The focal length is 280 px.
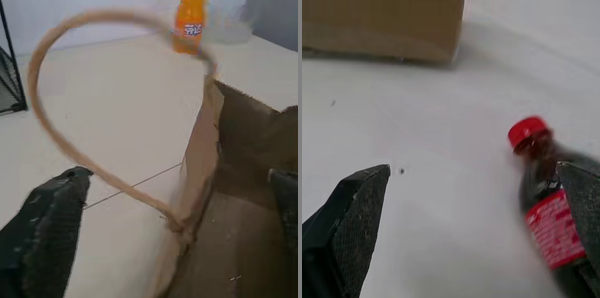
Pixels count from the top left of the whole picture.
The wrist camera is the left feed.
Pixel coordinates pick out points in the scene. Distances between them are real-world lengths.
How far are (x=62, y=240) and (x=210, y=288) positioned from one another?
16.2 centimetres

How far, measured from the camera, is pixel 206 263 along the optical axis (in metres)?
0.21

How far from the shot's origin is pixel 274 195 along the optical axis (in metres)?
0.10

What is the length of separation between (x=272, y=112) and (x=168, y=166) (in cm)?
16.8

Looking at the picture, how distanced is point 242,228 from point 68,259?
0.599ft

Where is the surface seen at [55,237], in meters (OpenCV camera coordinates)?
(-0.023, 0.022, 0.071)

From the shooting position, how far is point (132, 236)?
24.9 centimetres

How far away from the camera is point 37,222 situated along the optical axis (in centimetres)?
6.5

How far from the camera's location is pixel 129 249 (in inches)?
9.41

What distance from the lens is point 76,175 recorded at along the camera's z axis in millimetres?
93

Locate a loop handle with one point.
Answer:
[63, 124]

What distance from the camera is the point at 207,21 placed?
0.66 meters

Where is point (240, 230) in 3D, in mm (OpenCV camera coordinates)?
(75, 67, 227)

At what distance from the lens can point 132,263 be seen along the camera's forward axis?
22.9 centimetres
